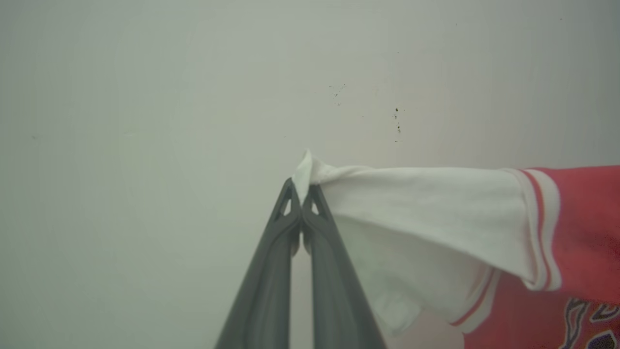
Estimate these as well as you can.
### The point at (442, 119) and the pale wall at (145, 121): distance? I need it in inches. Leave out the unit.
18.0

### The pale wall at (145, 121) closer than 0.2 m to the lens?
no

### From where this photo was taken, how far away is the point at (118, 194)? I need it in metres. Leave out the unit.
0.327

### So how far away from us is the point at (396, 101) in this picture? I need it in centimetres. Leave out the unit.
38.0

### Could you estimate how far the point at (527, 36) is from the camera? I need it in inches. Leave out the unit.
15.8

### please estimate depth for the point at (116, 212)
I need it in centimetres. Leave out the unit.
32.7

